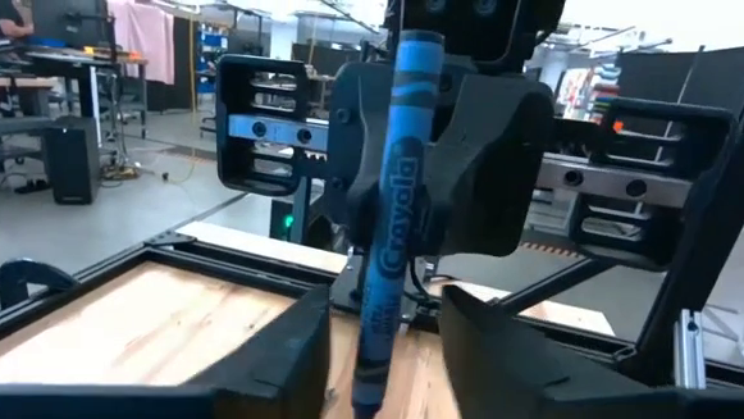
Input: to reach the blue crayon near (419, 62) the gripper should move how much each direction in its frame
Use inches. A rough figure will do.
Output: 0 in to the right, 2 in up, 0 in back
